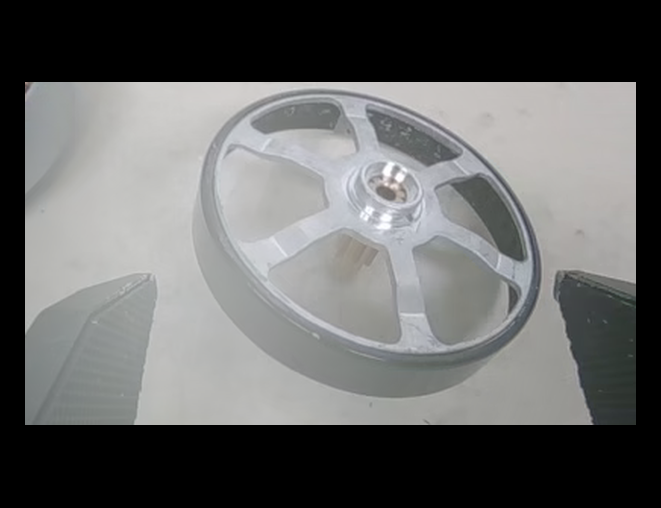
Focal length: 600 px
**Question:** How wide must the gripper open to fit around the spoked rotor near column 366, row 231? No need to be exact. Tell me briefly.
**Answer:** The spoked rotor near column 366, row 231: about 74 mm.

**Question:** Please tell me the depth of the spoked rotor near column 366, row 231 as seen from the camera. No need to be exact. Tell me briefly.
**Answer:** Roughly 130 mm from the viewpoint.

